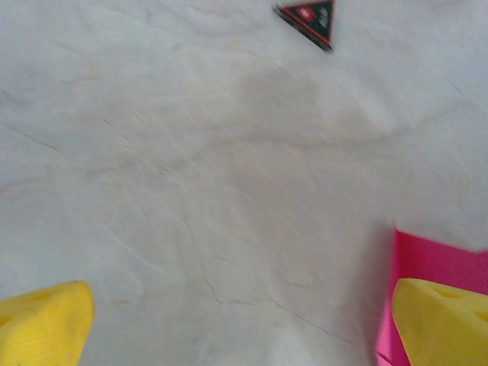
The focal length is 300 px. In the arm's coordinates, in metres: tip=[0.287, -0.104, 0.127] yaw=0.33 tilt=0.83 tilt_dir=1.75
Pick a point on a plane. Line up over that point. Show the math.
Plane: at (431, 259)
Spot straight below the gripper: (214, 298)
Error right in the picture ≈ 0.161 m
Error up in the picture ≈ 0.026 m
Picture right, in the arm's axes = (cos(yaw), sin(yaw)) = (cos(0.33), sin(0.33)) = (0.946, 0.324)
Picture up, in the arm's axes = (-sin(yaw), cos(yaw)) = (-0.324, 0.946)
Move = error right × picture right + error up × picture up = 0.161 × (0.946, 0.324) + 0.026 × (-0.324, 0.946) = (0.144, 0.077) m
Target = tip + move = (0.287, -0.104) + (0.144, 0.077) = (0.431, -0.027) m
Distance to move = √(0.144² + 0.077²) = 0.163 m
Lined up to begin with (within 0.02 m)? 0.163 ≥ 0.02, so no
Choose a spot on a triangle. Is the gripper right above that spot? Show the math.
Triangle: at (309, 18)
Spot straight below the gripper: (214, 298)
Error right in the picture ≈ 0.080 m
Error up in the picture ≈ 0.244 m
Picture right, in the arm's axes = (cos(yaw), sin(yaw)) = (cos(0.33), sin(0.33)) = (0.946, 0.324)
Picture up, in the arm's axes = (-sin(yaw), cos(yaw)) = (-0.324, 0.946)
Move = error right × picture right + error up × picture up = 0.080 × (0.946, 0.324) + 0.244 × (-0.324, 0.946) = (-0.003, 0.257) m
Target = tip + move = (0.287, -0.104) + (-0.003, 0.257) = (0.284, 0.153) m
Distance to move = √((-0.003)² + 0.257²) = 0.257 m
Lined up (within 0.02 m)? 0.257 ≥ 0.02, so no
